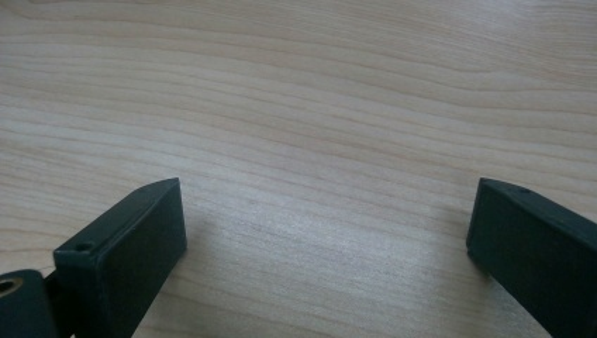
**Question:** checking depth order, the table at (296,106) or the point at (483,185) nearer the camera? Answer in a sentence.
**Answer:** The nearer to the camera, of the table at (296,106) and the point at (483,185), is the point at (483,185).

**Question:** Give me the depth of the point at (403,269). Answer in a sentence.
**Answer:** The distance from the camera to the point at (403,269) is 3.7 inches.

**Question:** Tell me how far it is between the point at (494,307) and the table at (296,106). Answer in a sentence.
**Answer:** The vector from the point at (494,307) to the table at (296,106) has a length of 3.6 inches.

